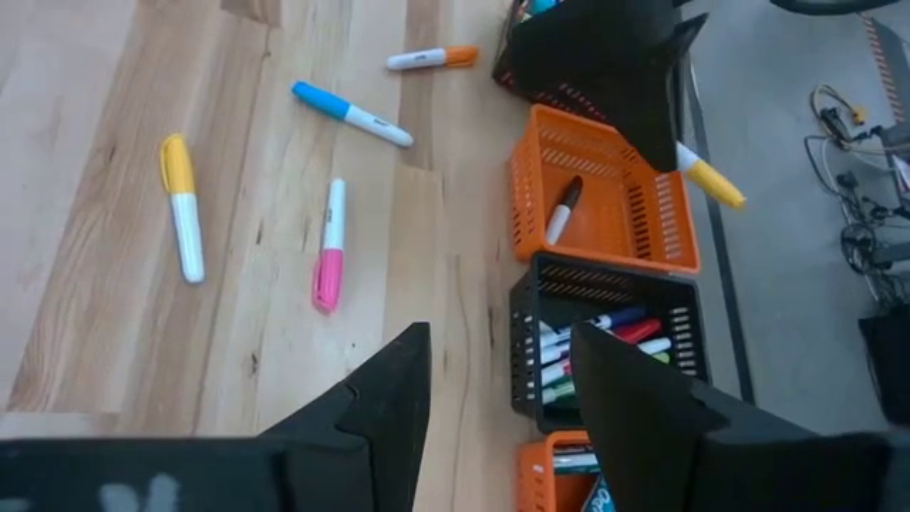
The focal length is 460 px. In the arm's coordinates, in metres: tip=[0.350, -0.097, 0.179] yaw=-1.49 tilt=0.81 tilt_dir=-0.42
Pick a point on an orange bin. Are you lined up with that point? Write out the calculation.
Orange bin: pixel (630, 229)
Where the gripper would land if it went straight down: (329, 383)
Error right in the picture ≈ 0.252 m
Error up in the picture ≈ 0.141 m
Picture right, in the arm's axes = (cos(yaw), sin(yaw)) = (cos(-1.49), sin(-1.49)) = (0.081, -0.997)
Picture up, in the arm's axes = (-sin(yaw), cos(yaw)) = (0.997, 0.081)
Move = error right × picture right + error up × picture up = 0.252 × (0.081, -0.997) + 0.141 × (0.997, 0.081) = (0.161, -0.240) m
Goal = tip + move = (0.350, -0.097) + (0.161, -0.240) = (0.511, -0.337) m
Distance to move = √(0.161² + (-0.240)²) = 0.289 m
Lined up (within 0.02 m)? 0.289 ≥ 0.02, so no
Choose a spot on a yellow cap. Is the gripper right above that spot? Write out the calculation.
Yellow cap: pixel (175, 154)
Where the gripper would land if it went straight down: (329, 383)
Error right in the picture ≈ -0.100 m
Error up in the picture ≈ 0.124 m
Picture right, in the arm's axes = (cos(yaw), sin(yaw)) = (cos(-1.49), sin(-1.49)) = (0.081, -0.997)
Picture up, in the arm's axes = (-sin(yaw), cos(yaw)) = (0.997, 0.081)
Move = error right × picture right + error up × picture up = -0.100 × (0.081, -0.997) + 0.124 × (0.997, 0.081) = (0.116, 0.110) m
Goal = tip + move = (0.350, -0.097) + (0.116, 0.110) = (0.466, 0.013) m
Distance to move = √(0.116² + 0.110²) = 0.160 m
Lined up (within 0.02 m)? 0.160 ≥ 0.02, so no
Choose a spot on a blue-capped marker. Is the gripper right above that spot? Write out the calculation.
Blue-capped marker: pixel (314, 97)
Where the gripper would land if it went straight down: (329, 383)
Error right in the picture ≈ -0.029 m
Error up in the picture ≈ 0.184 m
Picture right, in the arm's axes = (cos(yaw), sin(yaw)) = (cos(-1.49), sin(-1.49)) = (0.081, -0.997)
Picture up, in the arm's axes = (-sin(yaw), cos(yaw)) = (0.997, 0.081)
Move = error right × picture right + error up × picture up = -0.029 × (0.081, -0.997) + 0.184 × (0.997, 0.081) = (0.181, 0.044) m
Goal = tip + move = (0.350, -0.097) + (0.181, 0.044) = (0.531, -0.053) m
Distance to move = √(0.181² + 0.044²) = 0.186 m
Lined up (within 0.02 m)? 0.186 ≥ 0.02, so no
